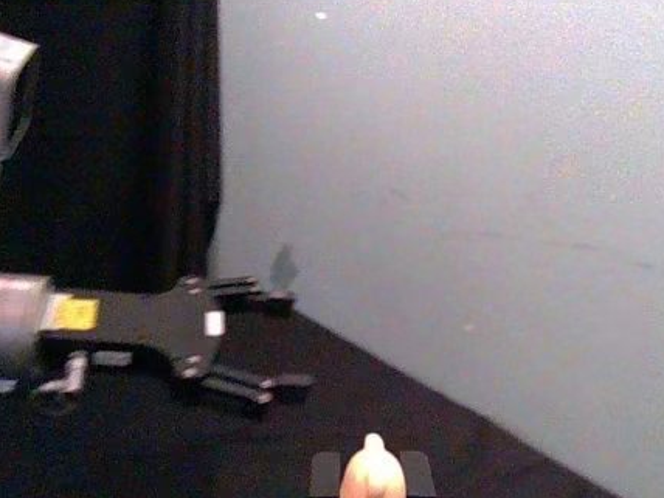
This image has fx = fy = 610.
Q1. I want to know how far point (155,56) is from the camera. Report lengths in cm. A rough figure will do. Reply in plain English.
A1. From the viewpoint of this photo, point (155,56) is 96 cm away.

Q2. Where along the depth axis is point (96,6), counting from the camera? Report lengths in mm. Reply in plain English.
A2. Point (96,6) appears at a camera distance of 908 mm.

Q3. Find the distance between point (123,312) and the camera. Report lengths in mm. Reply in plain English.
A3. Looking through the camera, point (123,312) is about 349 mm away.

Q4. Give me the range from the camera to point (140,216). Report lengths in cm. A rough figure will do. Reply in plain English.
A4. Point (140,216) is at a depth of 100 cm.

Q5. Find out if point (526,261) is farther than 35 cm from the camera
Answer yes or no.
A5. yes

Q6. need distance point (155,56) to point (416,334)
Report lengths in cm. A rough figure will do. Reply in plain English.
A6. Measured in 3D, the distance from point (155,56) to point (416,334) is 62 cm.

